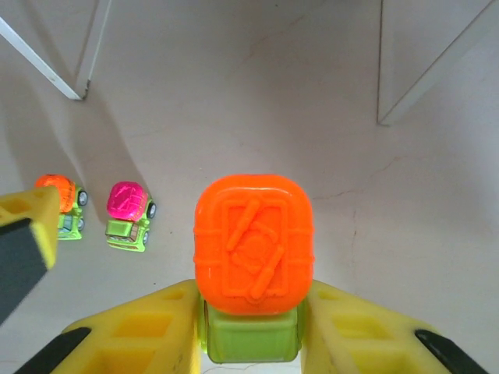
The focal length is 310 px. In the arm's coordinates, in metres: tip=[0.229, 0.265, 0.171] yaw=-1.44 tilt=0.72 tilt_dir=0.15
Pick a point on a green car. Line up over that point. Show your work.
Green car: pixel (253, 257)
Going straight down, the gripper lands at: (252, 296)
Error right in the picture ≈ 0.000 m
Error up in the picture ≈ 0.011 m
Picture right, in the arm's axes = (cos(yaw), sin(yaw)) = (cos(-1.44), sin(-1.44)) = (0.130, -0.991)
Picture up, in the arm's axes = (-sin(yaw), cos(yaw)) = (0.991, 0.130)
Move = error right × picture right + error up × picture up = 0.000 × (0.130, -0.991) + 0.011 × (0.991, 0.130) = (0.011, 0.001) m
Target = tip + move = (0.229, 0.265) + (0.011, 0.001) = (0.240, 0.266) m
Distance to move = √(0.011² + 0.001²) = 0.011 m
Lined up before moving (within 0.02 m)? 0.011 < 0.02, so yes
